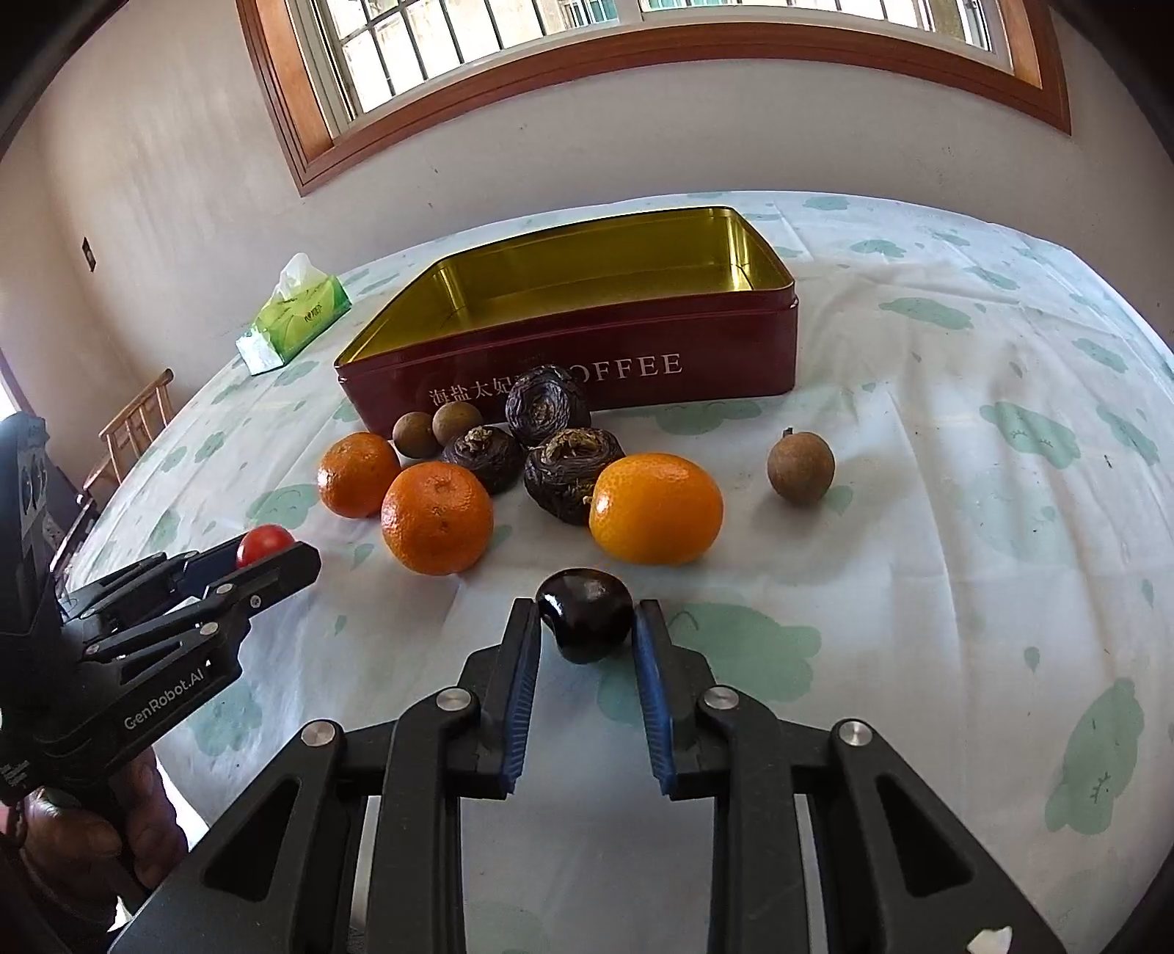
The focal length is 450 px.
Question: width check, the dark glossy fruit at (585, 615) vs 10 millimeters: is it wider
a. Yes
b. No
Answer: a.

